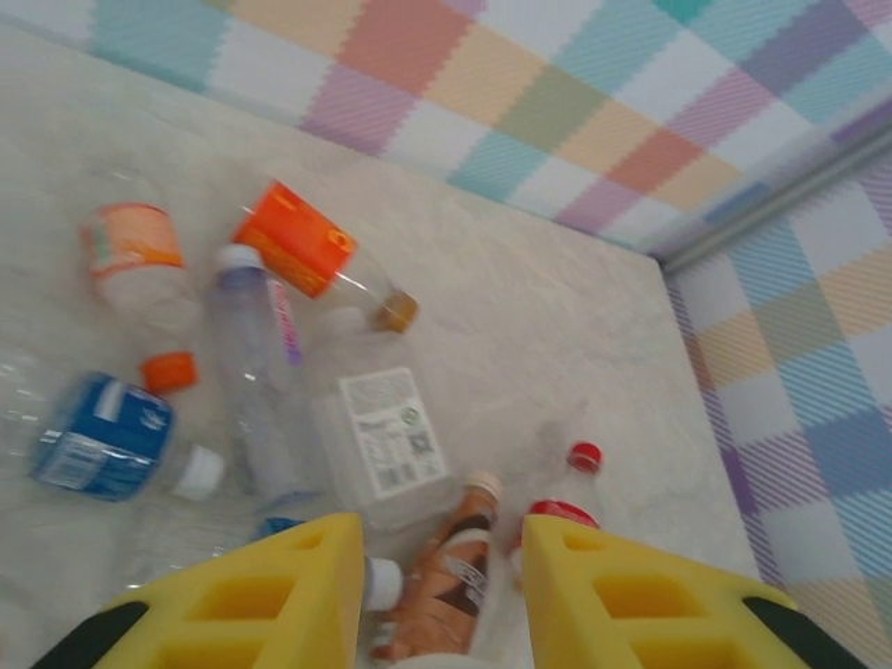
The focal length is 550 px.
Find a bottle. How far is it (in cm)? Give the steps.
Pixel: (432, 620)
Endpoints: (418, 559), (484, 596)
Size in pixels = √((484 − 418)² + (596 − 559)²) = 76 px
Real size ≈ 4.9 cm
Depth = focal length × real size / size in pixels = 550 × 4.9 / 76 = 35.5 cm
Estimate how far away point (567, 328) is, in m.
0.63
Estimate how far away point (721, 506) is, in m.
0.65
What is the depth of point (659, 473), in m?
0.61
